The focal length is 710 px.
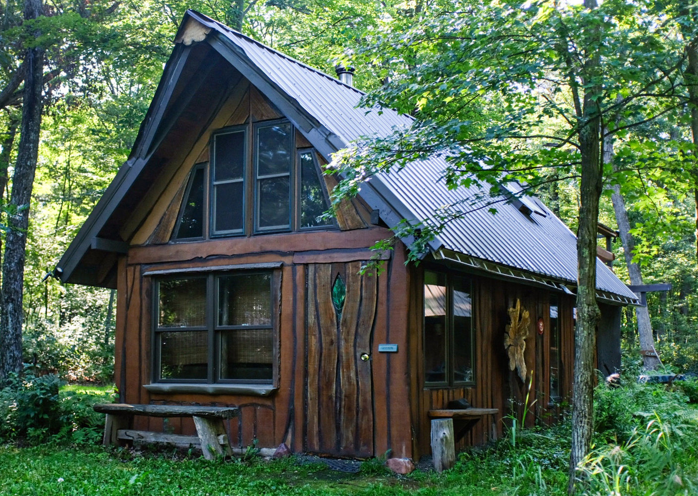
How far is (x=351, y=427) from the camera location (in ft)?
30.8

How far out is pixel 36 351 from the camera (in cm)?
2216

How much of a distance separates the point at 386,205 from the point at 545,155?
2261 mm

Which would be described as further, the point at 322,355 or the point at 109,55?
the point at 109,55

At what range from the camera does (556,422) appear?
44.3 ft

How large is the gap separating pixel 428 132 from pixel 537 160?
3.81ft

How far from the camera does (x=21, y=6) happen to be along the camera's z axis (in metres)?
20.9

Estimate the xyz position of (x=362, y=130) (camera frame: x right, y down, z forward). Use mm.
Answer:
(215, -1845, 11246)

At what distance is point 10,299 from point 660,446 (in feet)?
43.1

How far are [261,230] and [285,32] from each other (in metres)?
16.8

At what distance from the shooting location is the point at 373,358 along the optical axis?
30.6ft

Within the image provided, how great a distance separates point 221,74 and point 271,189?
6.39 feet

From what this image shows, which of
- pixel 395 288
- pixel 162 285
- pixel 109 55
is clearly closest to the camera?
pixel 395 288

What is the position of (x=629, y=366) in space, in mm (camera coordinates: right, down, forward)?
(7837, 3307, 19921)

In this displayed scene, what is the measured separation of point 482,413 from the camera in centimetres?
939

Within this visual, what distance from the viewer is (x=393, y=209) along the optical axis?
876 centimetres

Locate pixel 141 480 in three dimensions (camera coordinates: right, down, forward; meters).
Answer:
(-2.26, 2.53, 7.77)

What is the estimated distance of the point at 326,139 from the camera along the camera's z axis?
945 centimetres

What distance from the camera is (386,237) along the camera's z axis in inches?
367

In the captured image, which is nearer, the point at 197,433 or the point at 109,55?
the point at 197,433

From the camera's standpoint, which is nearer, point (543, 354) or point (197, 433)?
point (197, 433)

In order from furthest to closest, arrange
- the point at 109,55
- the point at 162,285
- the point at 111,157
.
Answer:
the point at 111,157
the point at 109,55
the point at 162,285

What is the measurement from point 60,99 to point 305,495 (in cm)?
1585
